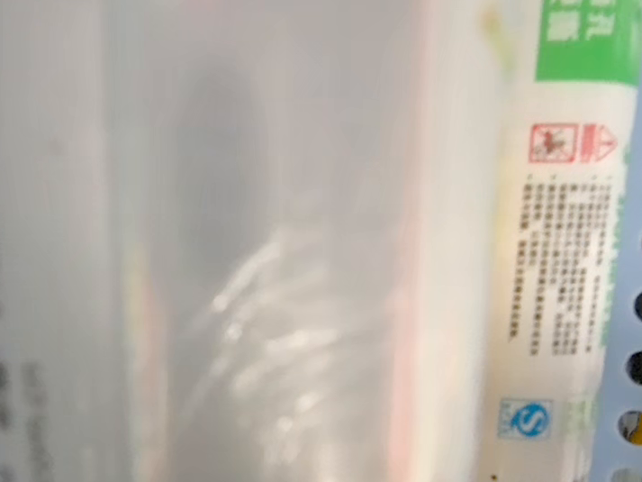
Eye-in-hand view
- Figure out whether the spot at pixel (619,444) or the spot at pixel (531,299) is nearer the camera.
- The spot at pixel (531,299).
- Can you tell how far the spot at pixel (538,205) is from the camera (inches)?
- 5.7 inches.
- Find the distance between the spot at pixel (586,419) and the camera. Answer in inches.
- 6.0 inches.
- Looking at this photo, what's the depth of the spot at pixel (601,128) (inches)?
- 5.7 inches.
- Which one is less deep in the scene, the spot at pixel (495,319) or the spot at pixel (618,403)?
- The spot at pixel (495,319).
